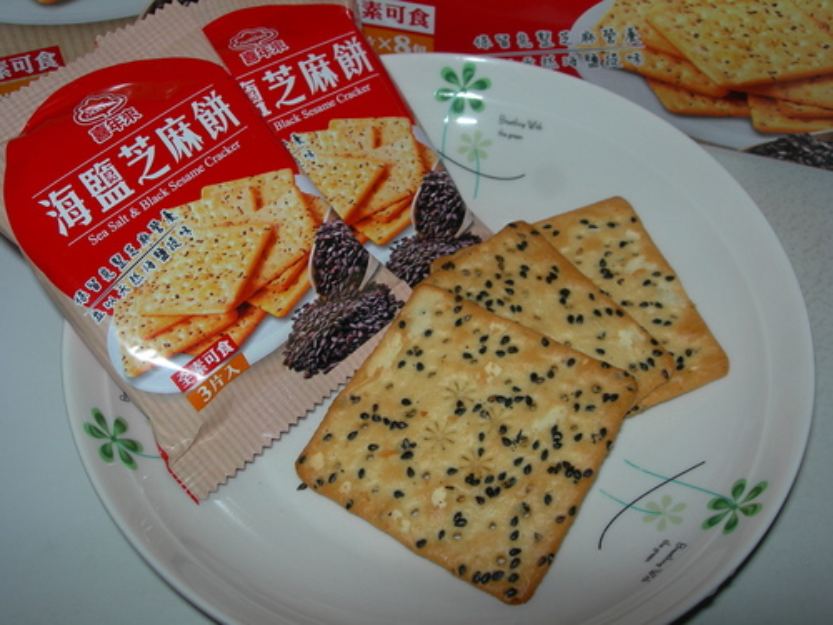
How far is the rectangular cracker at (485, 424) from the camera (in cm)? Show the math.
Endpoints: (353, 375), (585, 499)
Physical size ≈ 7.4 cm
Size in the image = √((585 − 353)² + (499 − 375)²) = 263 px
Focal length ≈ 910 px
Depth = focal length × physical size / size in the image = 910 × 7.4 / 263 = 25.6 cm
